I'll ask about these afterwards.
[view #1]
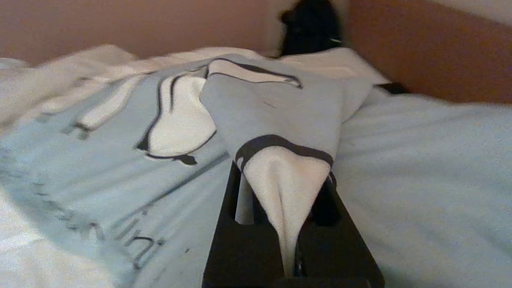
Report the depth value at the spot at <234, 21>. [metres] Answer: Looks like 2.08 m.
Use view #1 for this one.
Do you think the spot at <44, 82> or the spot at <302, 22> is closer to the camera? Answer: The spot at <44, 82> is in front.
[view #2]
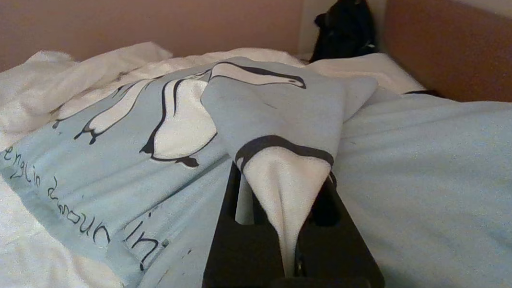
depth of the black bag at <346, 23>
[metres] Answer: I'd say 1.70 m.
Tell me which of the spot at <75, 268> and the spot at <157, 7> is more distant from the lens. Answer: The spot at <157, 7>, by depth.
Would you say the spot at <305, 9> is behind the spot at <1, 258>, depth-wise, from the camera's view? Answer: yes
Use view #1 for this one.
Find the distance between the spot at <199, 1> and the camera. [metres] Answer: About 1.98 m.
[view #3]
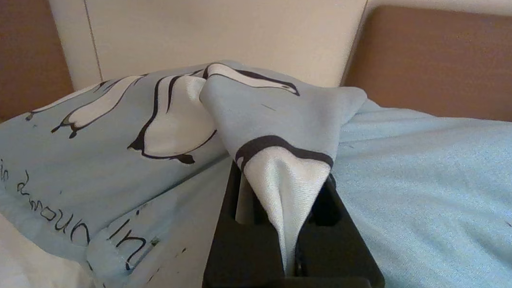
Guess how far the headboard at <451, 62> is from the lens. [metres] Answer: Approximately 0.66 m.
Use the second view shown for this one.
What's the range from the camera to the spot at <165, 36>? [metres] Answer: That's 2.12 m.
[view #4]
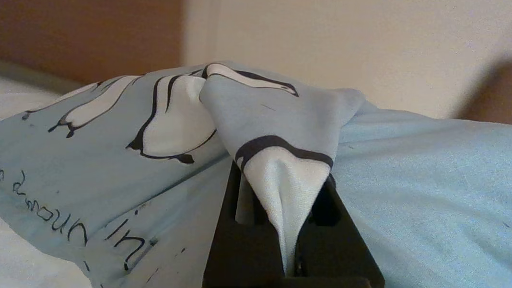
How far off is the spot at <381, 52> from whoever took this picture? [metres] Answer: 0.60 m from the camera.
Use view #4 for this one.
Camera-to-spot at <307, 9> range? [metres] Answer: The camera is 0.59 m from the spot at <307, 9>.
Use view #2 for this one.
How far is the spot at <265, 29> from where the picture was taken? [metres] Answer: Roughly 2.13 m from the viewpoint.
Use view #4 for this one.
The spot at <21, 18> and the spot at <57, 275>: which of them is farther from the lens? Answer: My answer is the spot at <21, 18>.
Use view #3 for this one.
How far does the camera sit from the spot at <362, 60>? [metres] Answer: 0.66 m from the camera.
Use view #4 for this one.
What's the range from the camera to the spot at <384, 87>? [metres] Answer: 0.64 m from the camera.
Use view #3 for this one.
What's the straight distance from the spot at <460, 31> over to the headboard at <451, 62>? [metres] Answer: They're about 0.06 m apart.
